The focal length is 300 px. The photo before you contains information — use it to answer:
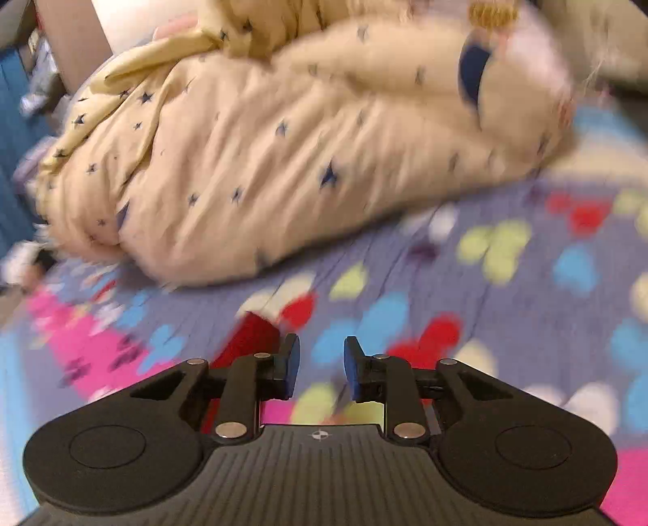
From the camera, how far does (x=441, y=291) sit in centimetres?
22.0

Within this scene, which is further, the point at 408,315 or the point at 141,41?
the point at 141,41

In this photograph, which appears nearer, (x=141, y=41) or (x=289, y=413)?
(x=289, y=413)

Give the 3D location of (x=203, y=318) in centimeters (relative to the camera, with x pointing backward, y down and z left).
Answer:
(-31.0, 5.1, 12.8)

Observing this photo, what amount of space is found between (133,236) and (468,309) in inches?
14.08

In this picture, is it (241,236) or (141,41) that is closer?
(241,236)

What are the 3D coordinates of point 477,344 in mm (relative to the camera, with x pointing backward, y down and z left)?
(-175, 48, -102)

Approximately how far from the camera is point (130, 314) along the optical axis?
37.8 cm

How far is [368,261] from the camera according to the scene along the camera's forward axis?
0.278 metres

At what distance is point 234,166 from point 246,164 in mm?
13

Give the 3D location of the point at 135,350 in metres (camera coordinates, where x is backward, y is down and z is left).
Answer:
(-0.309, 0.096, 0.226)

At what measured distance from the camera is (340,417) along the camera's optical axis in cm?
17.4

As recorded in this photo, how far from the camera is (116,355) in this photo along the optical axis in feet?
1.031

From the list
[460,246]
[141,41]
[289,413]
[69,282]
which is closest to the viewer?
[289,413]

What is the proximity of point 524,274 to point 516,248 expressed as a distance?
0.031 metres

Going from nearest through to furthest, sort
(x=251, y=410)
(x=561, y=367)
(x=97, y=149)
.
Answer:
1. (x=251, y=410)
2. (x=561, y=367)
3. (x=97, y=149)

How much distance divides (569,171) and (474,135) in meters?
0.135

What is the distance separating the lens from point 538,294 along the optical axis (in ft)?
0.587

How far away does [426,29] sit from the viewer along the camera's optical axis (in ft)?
0.752

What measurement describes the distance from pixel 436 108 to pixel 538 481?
1.049 feet

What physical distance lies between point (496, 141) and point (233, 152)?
0.265 m

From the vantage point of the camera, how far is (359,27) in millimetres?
275

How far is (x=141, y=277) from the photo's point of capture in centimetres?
45.5
